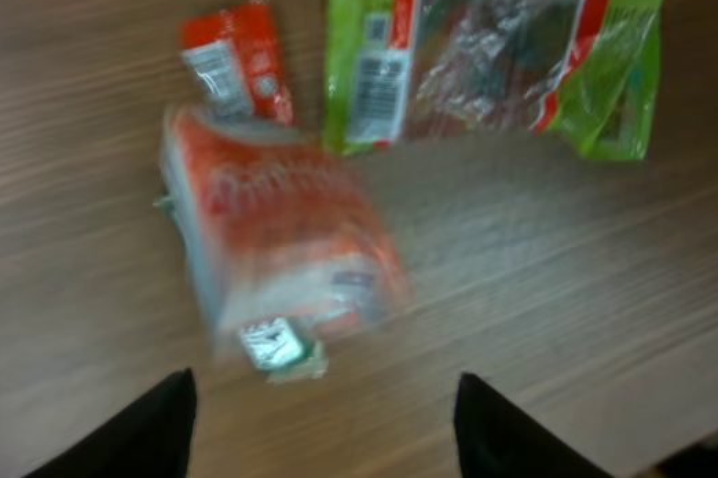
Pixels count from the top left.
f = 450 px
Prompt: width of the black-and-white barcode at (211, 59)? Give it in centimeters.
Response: 1.6 cm

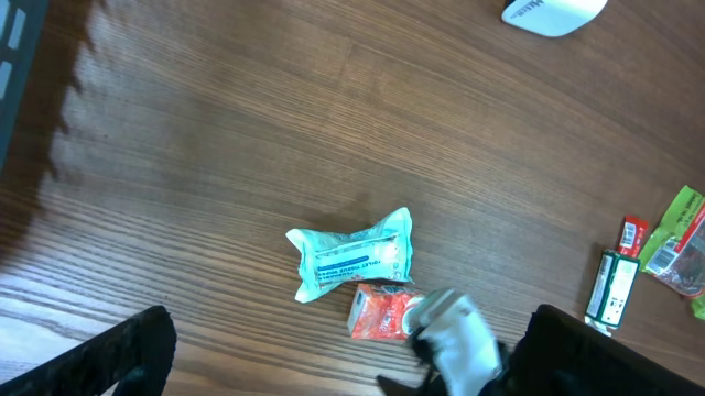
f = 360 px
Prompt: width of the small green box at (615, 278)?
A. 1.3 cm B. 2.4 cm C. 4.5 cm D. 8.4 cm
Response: C

